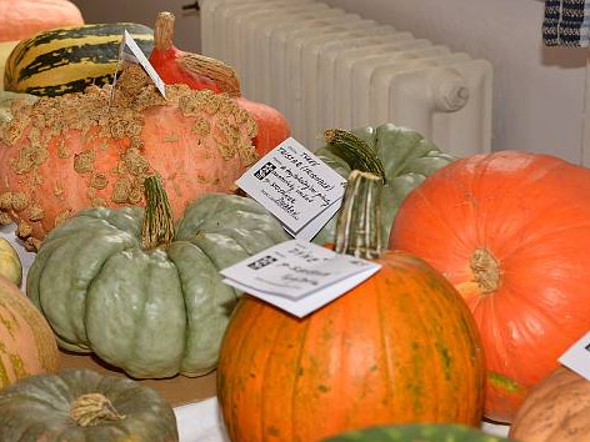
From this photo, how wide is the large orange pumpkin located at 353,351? 0.24 m.
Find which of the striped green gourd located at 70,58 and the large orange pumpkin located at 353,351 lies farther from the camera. The striped green gourd.
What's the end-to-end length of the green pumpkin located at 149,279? 0.27 m.
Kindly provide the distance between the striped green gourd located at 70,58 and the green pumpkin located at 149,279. 0.91 m.
